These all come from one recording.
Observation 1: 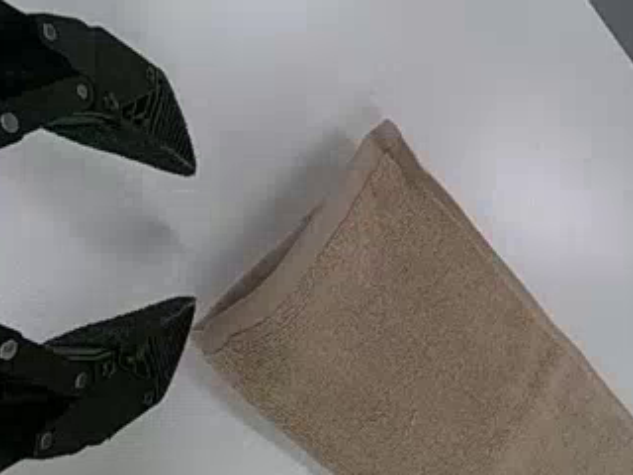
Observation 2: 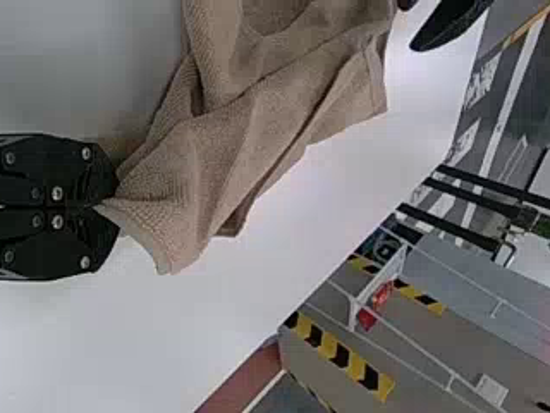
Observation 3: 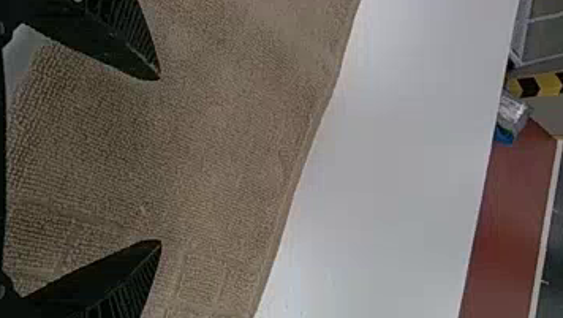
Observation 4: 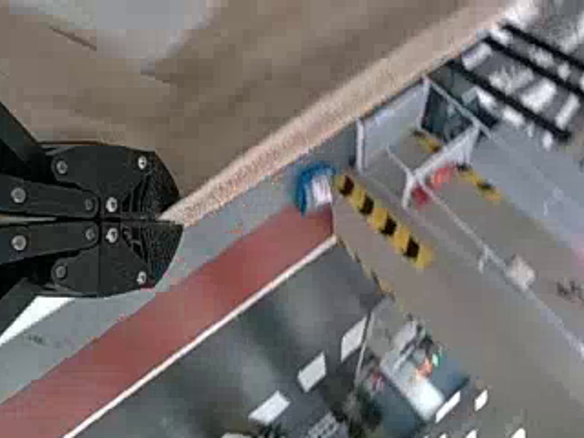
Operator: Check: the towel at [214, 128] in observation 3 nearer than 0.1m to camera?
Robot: no
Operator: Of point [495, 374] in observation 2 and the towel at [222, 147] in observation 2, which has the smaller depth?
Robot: towel at [222, 147] in observation 2
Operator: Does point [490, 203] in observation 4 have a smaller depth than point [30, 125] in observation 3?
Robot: no
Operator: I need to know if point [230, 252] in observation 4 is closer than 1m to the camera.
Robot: no
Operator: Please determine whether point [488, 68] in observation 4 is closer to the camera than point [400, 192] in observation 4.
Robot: no
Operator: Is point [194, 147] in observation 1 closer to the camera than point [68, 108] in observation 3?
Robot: no
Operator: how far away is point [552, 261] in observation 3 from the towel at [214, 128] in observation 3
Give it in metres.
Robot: 3.123
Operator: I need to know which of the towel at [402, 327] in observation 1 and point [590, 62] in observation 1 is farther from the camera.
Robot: point [590, 62] in observation 1
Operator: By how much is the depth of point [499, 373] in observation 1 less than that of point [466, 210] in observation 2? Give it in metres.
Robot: 5.577
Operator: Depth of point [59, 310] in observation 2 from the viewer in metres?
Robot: 0.280
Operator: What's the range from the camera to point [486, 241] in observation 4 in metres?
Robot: 2.187
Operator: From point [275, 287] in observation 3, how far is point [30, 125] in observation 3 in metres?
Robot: 0.177
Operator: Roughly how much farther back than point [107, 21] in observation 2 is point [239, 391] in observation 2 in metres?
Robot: 2.348
